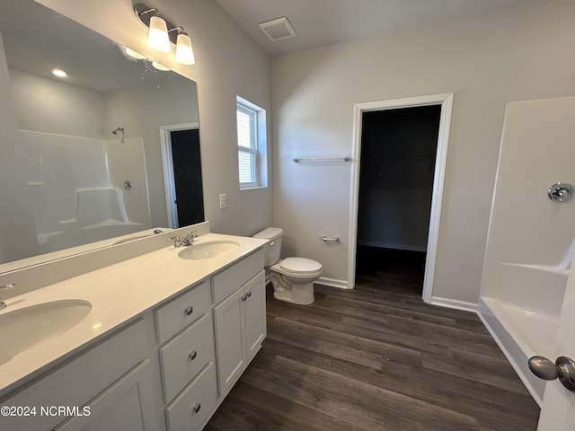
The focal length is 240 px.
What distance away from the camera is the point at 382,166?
403 cm

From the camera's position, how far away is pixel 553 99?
1.77 metres

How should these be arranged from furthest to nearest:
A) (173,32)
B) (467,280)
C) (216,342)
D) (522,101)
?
(467,280)
(522,101)
(173,32)
(216,342)

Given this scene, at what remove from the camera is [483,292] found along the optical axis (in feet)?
7.11

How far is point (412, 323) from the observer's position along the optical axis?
2.10 metres

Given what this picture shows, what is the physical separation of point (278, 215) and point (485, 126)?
214 cm

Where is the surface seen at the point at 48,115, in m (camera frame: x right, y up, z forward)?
(-1.01, 0.42, 1.00)

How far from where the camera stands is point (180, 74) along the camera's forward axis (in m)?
1.57

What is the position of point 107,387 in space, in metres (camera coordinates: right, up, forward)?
(-0.56, -0.53, 0.73)

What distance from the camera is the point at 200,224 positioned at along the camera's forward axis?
1807mm

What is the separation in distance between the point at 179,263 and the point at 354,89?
2255mm

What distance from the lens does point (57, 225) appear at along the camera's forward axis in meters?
1.04

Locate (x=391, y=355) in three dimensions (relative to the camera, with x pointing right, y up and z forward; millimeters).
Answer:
(760, -1024, 1739)

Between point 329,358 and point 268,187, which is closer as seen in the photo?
point 329,358

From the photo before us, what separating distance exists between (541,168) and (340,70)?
1.90 m

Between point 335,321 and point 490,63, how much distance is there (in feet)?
8.30

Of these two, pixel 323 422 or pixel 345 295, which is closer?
pixel 323 422

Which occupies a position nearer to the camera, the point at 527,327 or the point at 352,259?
the point at 527,327

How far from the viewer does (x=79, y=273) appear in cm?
109

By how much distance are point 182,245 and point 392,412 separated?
5.16ft

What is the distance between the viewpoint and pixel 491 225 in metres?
2.08

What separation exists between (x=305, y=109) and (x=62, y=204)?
88.4 inches

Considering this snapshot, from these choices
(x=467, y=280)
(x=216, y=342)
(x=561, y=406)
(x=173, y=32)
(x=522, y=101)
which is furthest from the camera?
(x=467, y=280)
